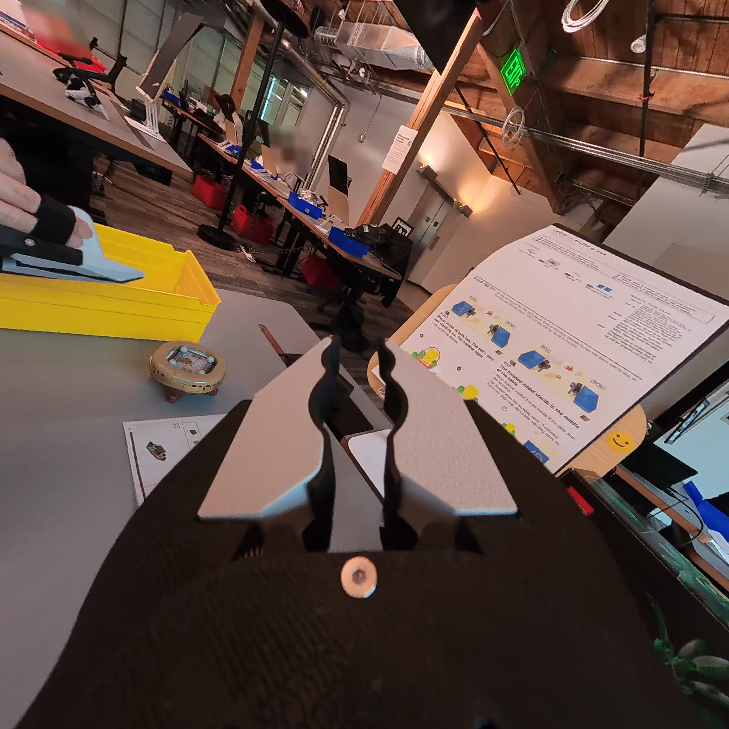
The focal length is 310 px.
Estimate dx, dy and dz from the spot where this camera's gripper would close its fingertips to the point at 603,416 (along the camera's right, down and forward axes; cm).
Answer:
(28.6, 7.5, 21.1)

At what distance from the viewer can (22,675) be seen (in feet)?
0.676

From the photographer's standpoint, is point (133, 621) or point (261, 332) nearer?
point (133, 621)

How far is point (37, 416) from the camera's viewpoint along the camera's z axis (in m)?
0.340

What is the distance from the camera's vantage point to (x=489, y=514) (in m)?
0.063

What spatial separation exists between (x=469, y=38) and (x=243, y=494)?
13.942 ft

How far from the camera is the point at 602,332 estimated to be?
1.293ft

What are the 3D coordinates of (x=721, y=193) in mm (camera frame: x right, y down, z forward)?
(3608, -1722, 3087)

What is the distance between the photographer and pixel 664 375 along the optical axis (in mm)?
352

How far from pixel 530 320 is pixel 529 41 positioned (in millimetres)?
4575

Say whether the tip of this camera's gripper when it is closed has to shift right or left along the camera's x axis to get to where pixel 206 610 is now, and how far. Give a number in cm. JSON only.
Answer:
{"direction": "left", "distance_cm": 2.2}

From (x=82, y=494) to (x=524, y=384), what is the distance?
52.0cm

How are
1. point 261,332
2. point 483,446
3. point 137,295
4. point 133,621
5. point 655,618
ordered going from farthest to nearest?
point 261,332
point 137,295
point 655,618
point 483,446
point 133,621

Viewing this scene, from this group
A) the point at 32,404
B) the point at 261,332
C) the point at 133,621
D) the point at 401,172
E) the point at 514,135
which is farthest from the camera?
the point at 514,135

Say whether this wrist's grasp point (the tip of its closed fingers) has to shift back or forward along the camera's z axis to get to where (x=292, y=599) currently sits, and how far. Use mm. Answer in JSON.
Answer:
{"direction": "back", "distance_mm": 106}

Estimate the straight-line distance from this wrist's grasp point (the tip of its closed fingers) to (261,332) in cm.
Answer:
63.5

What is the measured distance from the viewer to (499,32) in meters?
2.963

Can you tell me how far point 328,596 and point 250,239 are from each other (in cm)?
433.2

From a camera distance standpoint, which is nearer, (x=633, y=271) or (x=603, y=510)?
(x=603, y=510)

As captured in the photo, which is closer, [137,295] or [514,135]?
[137,295]

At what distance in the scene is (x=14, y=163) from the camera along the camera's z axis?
0.809ft

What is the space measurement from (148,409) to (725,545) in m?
2.059

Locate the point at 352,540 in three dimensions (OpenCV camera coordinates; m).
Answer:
(-0.017, 0.238, 0.414)

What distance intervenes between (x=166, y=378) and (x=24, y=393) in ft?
0.452

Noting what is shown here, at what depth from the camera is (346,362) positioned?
8.161 feet

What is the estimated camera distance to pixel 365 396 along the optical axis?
0.745m

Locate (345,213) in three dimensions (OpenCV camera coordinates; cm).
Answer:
(-15.5, -122.3, 247.8)
